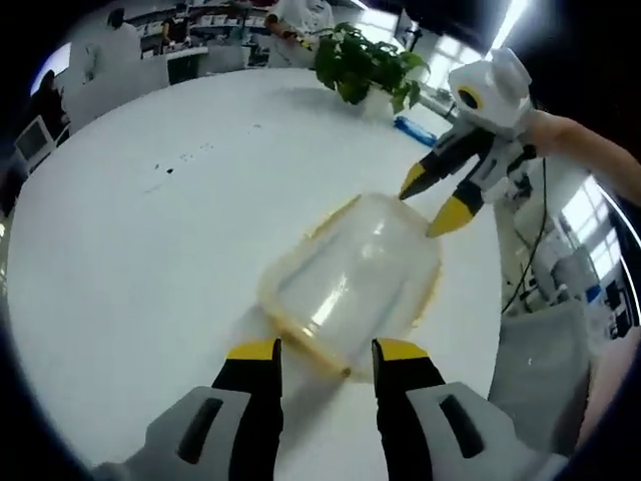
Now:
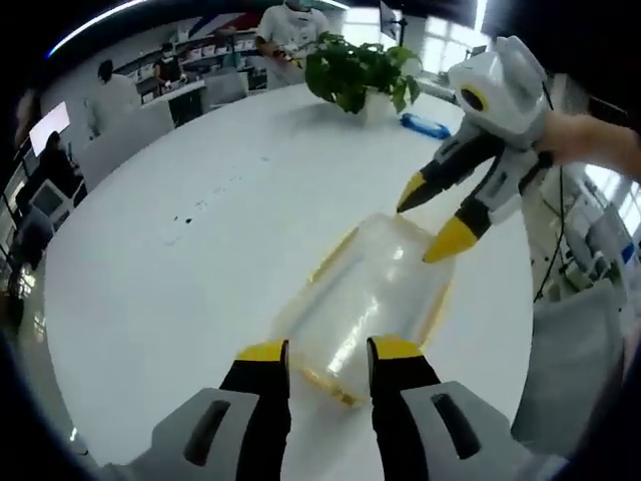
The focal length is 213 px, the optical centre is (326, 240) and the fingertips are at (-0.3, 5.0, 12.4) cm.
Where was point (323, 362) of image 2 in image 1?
[309, 328]
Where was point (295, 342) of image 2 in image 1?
[281, 304]
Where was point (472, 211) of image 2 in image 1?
[467, 192]
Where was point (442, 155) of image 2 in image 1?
[438, 148]
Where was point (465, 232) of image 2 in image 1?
[462, 210]
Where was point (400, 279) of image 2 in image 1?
[390, 258]
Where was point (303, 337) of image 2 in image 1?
[290, 299]
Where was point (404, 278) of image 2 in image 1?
[394, 257]
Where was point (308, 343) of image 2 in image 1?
[295, 306]
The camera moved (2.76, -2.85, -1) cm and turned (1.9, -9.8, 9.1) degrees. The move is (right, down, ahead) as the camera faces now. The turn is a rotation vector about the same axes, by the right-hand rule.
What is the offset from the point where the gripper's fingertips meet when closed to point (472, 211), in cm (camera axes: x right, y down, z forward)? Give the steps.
In image 1: (467, 192)
Lens distortion: too large to triangulate
Estimated depth ≈ 13.2 cm
Right of the camera ≈ 10.9 cm
Down from the camera ≈ -2.1 cm
From the fingertips = (right, down, depth) − fingertips = (10.9, -2.1, 13.2) − (-0.3, 5.0, 12.4) = (11.2, -7.1, 0.8) cm
If I closed now, would that point be between the fingertips? no
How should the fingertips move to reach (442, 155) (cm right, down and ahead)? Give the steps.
In image 1: (438, 148)
Lens distortion: too large to triangulate
Estimated depth ≈ 17.6 cm
Right of the camera ≈ 11.4 cm
Down from the camera ≈ -8.4 cm
From the fingertips = (right, down, depth) − fingertips = (11.4, -8.4, 17.6) − (-0.3, 5.0, 12.4) = (11.7, -13.4, 5.2) cm
If I closed now, would that point be between the fingertips? no
